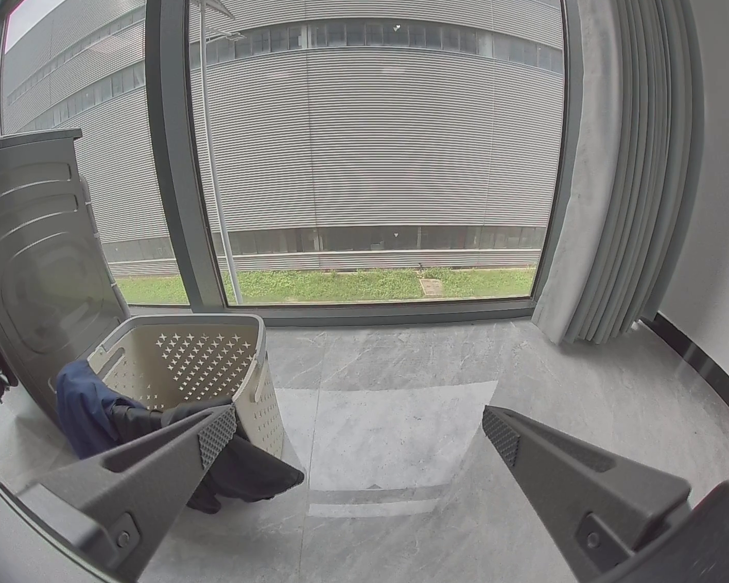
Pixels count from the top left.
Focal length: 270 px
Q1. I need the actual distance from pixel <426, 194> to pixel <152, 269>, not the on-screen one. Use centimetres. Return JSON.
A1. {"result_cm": 122.6}

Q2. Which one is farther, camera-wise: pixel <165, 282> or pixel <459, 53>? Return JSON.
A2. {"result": "pixel <165, 282>"}

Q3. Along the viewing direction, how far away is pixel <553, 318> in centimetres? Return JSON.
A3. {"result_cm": 91.7}

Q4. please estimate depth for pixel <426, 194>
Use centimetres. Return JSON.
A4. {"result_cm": 94.2}

